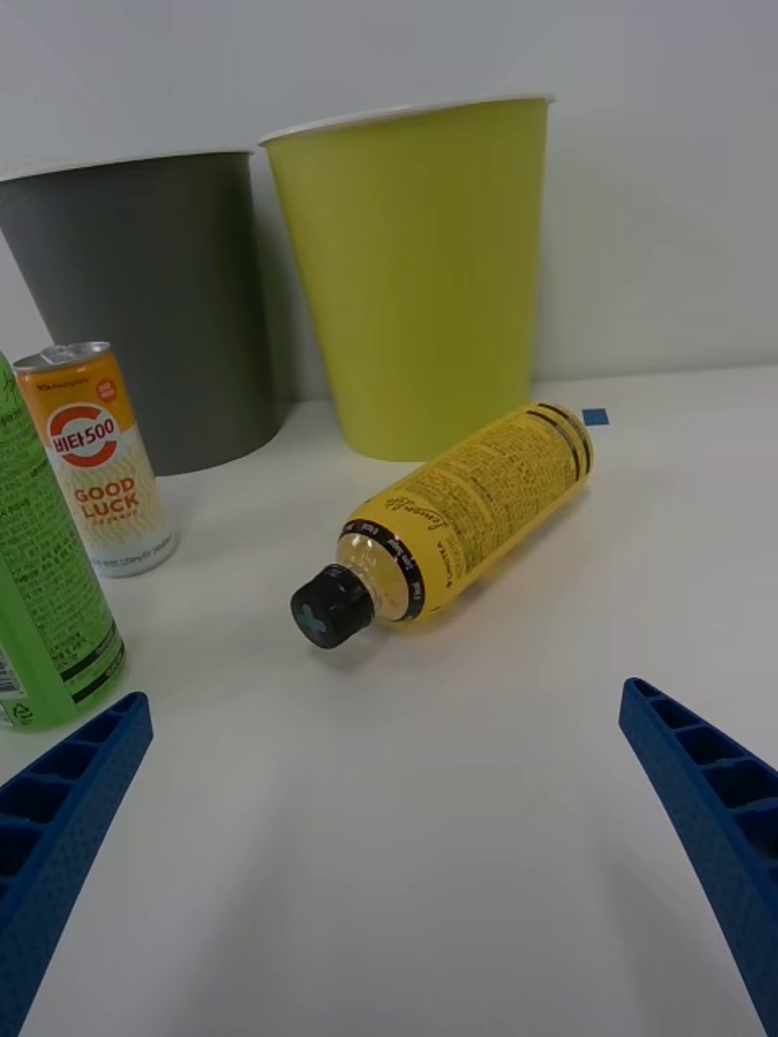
- With x increasing rightward in the image, would sorting the list [the green bottle located at (x=57, y=639), the yellow bottle located at (x=417, y=545)] by descending x leave it unchanged?
- No
- To look directly at the gray bin located at (x=174, y=268), should a person facing the camera head-on turn right or left?
- Right
